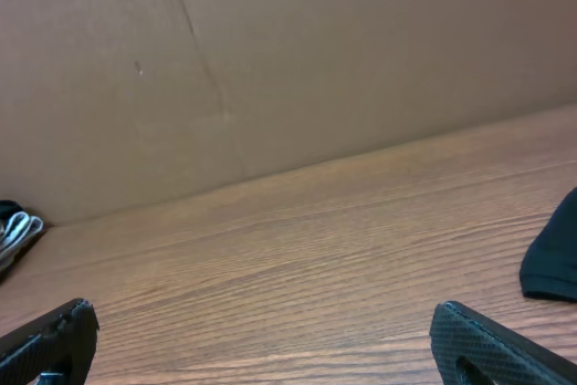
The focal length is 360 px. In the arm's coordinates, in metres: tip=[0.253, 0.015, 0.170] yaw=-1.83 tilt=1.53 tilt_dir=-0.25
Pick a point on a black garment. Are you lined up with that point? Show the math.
Black garment: pixel (569, 271)
Spot straight below the gripper: below the picture
Error right in the picture ≈ 0.206 m
Error up in the picture ≈ 0.157 m
Picture right, in the arm's axes = (cos(yaw), sin(yaw)) = (cos(-1.83), sin(-1.83)) = (-0.256, -0.967)
Picture up, in the arm's axes = (-sin(yaw), cos(yaw)) = (0.967, -0.256)
Move = error right * picture right + error up * picture up = 0.206 * (-0.256, -0.967) + 0.157 * (0.967, -0.256) = (0.099, -0.239) m
Goal = tip + move = (0.253, 0.015) + (0.099, -0.239) = (0.352, -0.224) m
Distance to move = sqrt(0.099^2 + (-0.239)^2) = 0.259 m
Lined up (within 0.02 m)? 0.259 >= 0.02, so no
